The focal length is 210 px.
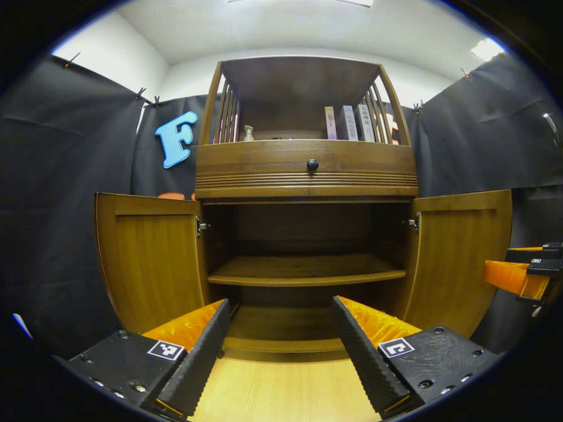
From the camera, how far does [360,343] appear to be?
7.9 centimetres

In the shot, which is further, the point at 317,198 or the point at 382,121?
the point at 382,121

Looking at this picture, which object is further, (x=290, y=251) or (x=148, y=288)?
(x=290, y=251)

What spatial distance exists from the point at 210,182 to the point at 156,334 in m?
0.39

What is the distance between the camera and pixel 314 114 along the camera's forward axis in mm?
769

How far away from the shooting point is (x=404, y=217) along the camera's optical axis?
45.1 cm

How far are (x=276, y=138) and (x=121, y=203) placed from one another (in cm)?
68.5

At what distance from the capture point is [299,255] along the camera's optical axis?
27.48 inches

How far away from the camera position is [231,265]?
1.926 feet

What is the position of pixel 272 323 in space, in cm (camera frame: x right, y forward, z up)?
(-3.3, 59.4, -44.1)

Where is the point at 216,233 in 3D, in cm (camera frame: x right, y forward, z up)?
(-18.9, 56.3, -7.3)

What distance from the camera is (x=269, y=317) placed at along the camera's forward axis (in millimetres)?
640

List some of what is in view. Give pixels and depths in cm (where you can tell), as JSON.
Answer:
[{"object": "shoe cabinet", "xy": [306, 173], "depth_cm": 41.5}, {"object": "light wooden floor", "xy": [280, 393]}, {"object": "small bottle", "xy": [248, 134], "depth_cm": 73.8}]

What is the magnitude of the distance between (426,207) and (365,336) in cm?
39.3

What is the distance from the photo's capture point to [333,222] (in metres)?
0.77

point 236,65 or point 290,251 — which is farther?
point 290,251

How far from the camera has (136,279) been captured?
0.23 meters

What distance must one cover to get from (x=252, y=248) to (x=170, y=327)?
0.69 m
